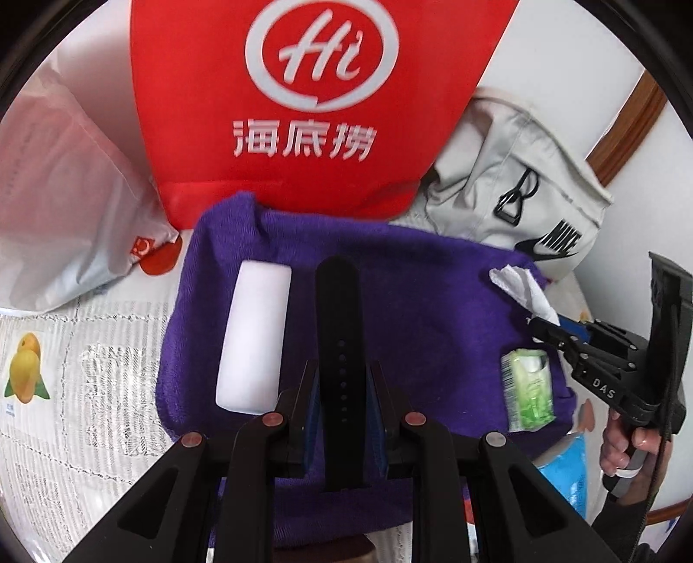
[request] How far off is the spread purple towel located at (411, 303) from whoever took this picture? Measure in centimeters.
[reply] 22.1
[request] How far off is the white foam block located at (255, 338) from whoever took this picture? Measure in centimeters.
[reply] 12.4
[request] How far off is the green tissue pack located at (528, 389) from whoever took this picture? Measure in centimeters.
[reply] 18.8
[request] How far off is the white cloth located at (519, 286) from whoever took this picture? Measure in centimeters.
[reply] 19.4
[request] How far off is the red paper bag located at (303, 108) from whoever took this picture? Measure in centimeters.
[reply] 12.9
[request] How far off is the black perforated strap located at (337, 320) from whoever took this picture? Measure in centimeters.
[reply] 10.4
